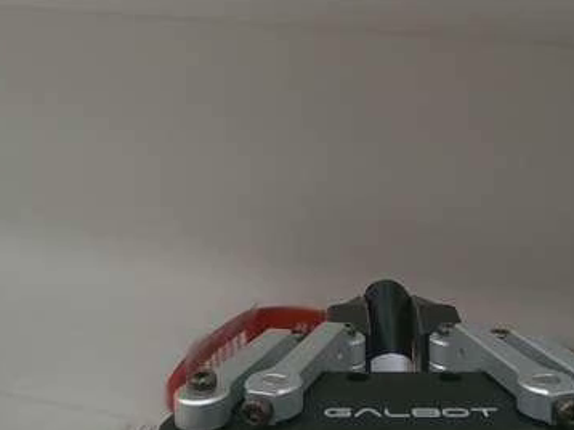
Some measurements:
Quick one: depth of the surface at (x=165, y=138)? [inches] Return JSON.
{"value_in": 19.8}
Need depth of the surface at (x=258, y=288) from the camera. [inches] Return JSON.
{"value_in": 19.7}
Of the two, the surface at (x=55, y=289) and the surface at (x=379, y=28), which is closest to the camera? Return JSON.
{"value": "surface at (x=379, y=28)"}
The surface at (x=364, y=271) is less than 50 in from camera, true? Return JSON.
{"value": true}
Tell me the distance from the viewpoint to the surface at (x=76, y=251). [inches] Return JSON.
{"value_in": 21.2}
What depth would a depth sensor at the camera report for the surface at (x=428, y=103)? [inches] Return JSON.
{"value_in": 17.5}
